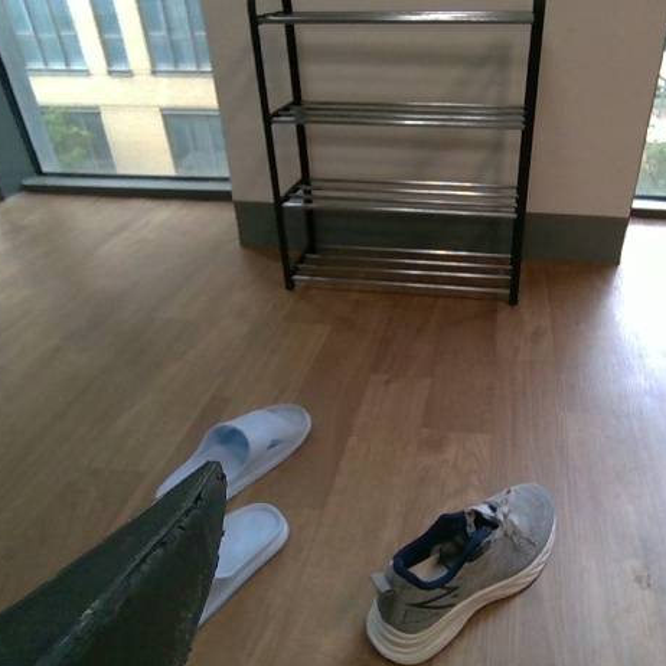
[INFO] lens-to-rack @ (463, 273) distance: 1375 millimetres
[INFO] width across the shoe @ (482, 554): 101 millimetres
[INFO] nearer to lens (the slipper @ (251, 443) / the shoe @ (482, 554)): the shoe
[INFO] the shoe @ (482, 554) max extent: 262 millimetres
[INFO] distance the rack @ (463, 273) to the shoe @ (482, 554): 861 millimetres
